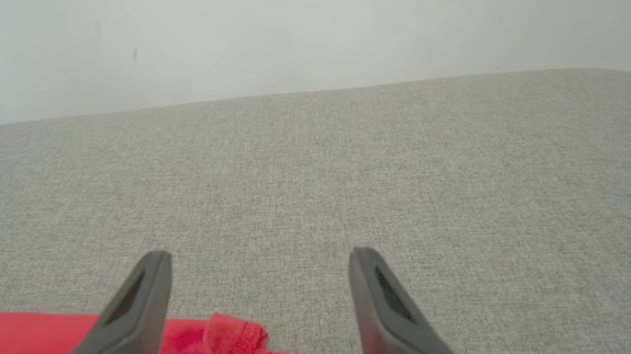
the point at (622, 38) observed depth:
21.2 in.
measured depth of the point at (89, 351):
2.8 in.
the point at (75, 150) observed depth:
12.5 in.
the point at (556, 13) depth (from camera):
20.6 in.
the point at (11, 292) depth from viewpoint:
7.6 in.
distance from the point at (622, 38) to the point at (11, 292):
24.4 in.
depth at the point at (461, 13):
20.5 in.
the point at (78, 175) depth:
11.1 in.
